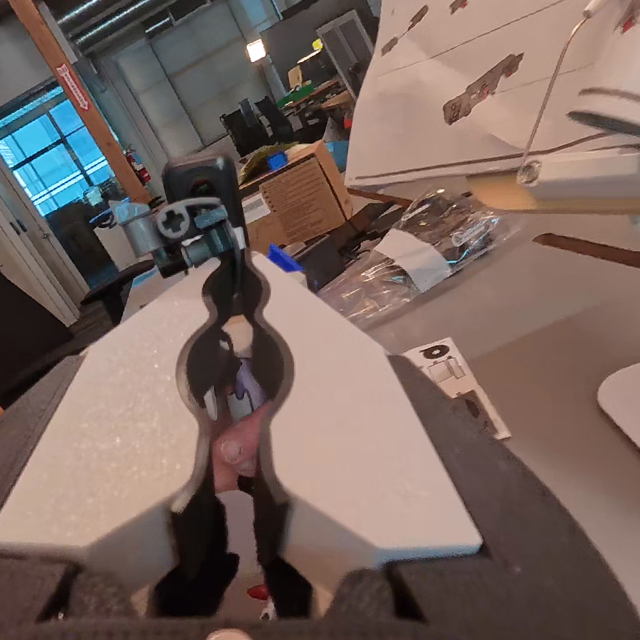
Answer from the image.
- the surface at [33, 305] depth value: 130.4 centimetres
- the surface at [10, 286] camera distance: 128.2 centimetres
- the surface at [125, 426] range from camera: 7.6 centimetres
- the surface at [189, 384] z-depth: 9.4 centimetres
